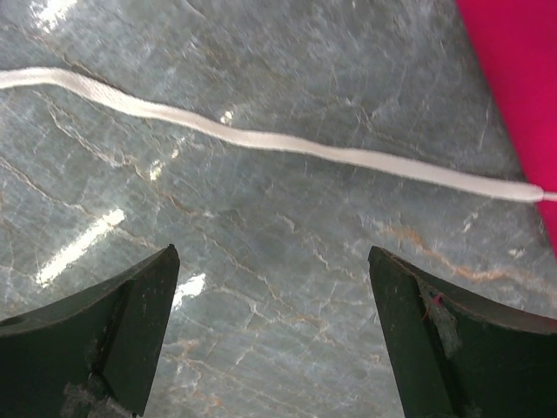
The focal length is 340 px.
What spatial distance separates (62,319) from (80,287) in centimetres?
15.5

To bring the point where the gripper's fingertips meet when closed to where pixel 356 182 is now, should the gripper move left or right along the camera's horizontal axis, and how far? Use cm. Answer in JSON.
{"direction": "right", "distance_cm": 4.2}

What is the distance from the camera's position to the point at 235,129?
157mm

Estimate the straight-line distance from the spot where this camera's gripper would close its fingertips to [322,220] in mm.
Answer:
46

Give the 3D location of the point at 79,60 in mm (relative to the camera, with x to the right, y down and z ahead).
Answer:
(-83, -63, 142)

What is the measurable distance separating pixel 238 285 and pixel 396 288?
113mm

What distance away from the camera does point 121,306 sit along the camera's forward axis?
0.096m

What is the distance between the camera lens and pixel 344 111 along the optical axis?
153mm

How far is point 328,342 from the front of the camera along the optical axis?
23.6 cm

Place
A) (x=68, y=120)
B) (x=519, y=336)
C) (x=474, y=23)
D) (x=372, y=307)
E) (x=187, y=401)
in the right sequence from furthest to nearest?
(x=187, y=401), (x=372, y=307), (x=68, y=120), (x=474, y=23), (x=519, y=336)

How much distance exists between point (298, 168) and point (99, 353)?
0.114 meters

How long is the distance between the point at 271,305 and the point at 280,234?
0.055 meters

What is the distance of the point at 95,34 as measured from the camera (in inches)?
5.39

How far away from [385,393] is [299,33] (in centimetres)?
26.5

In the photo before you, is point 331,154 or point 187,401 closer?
point 331,154

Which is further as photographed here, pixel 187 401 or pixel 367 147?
pixel 187 401

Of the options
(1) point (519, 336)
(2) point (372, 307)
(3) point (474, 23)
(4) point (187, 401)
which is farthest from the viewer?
(4) point (187, 401)

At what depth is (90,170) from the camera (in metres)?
0.169

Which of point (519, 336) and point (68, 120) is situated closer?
point (519, 336)

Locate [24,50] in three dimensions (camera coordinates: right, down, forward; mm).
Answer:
(-105, -66, 140)

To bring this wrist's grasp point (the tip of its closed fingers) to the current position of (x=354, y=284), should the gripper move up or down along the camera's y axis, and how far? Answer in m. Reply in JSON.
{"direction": "down", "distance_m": 0.025}

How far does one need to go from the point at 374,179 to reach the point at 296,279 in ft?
0.252

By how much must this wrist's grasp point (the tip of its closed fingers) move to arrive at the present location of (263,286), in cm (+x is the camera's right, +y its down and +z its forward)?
(-0.6, 2.6, 6.0)

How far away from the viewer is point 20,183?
6.80 inches

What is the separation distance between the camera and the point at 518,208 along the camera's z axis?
0.584ft

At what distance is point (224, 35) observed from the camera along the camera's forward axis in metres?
0.137

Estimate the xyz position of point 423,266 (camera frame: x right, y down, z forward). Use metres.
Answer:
(0.086, 0.034, 0.199)
